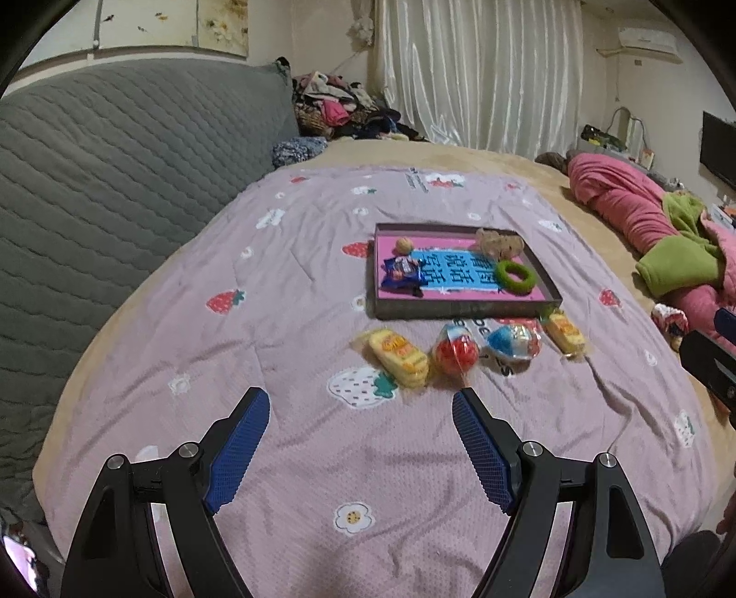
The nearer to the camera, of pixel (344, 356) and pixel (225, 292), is pixel (344, 356).
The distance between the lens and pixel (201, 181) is 668 mm.
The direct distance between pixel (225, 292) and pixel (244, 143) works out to 819 mm.
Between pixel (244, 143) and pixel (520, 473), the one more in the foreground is pixel (520, 473).
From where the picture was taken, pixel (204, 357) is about 324 mm away.
